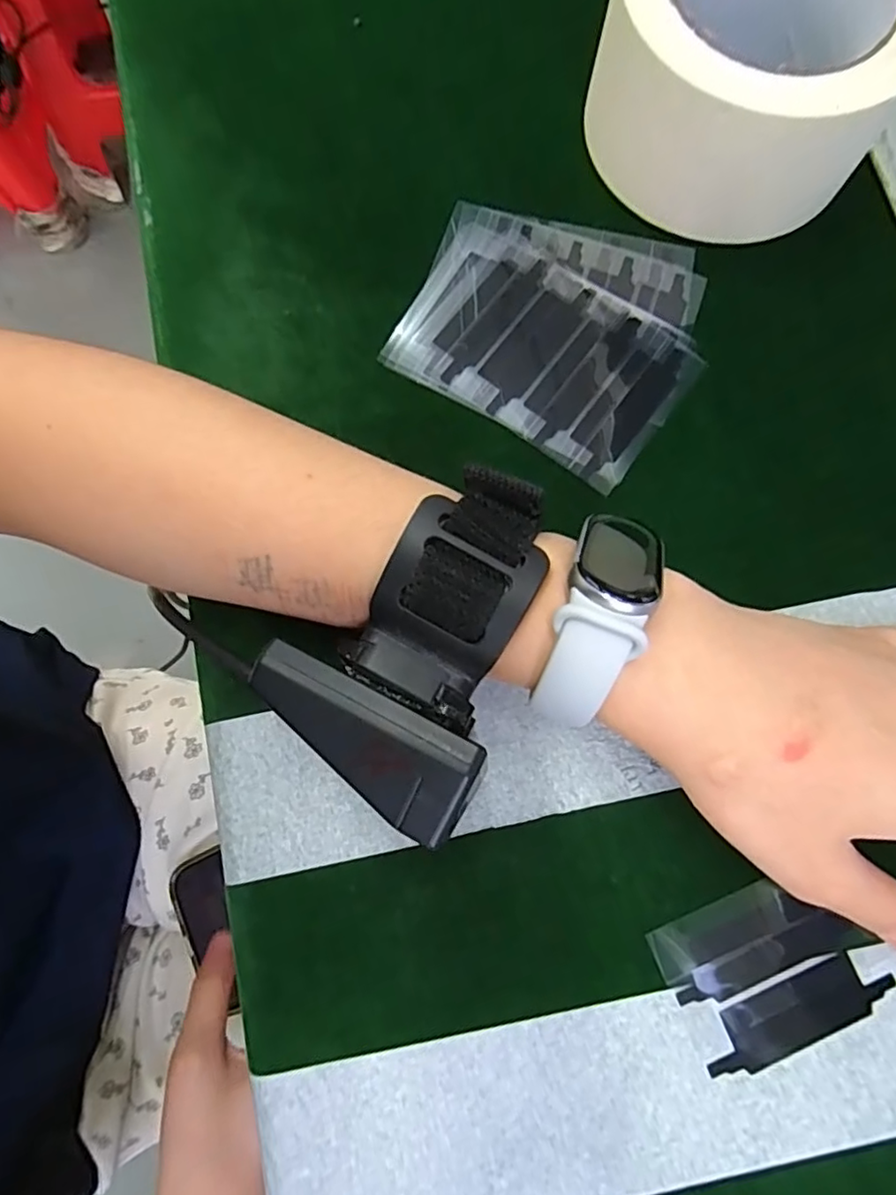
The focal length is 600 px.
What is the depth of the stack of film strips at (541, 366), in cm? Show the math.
Edges: (438, 249), (686, 393)
Real size ≈ 11.3 cm
Size in pixels = √((686 - 438)² + (393 - 249)²) = 287 px
Depth = focal length · real size / size in pixels = 600 · 11.3 / 287 = 23.6 cm
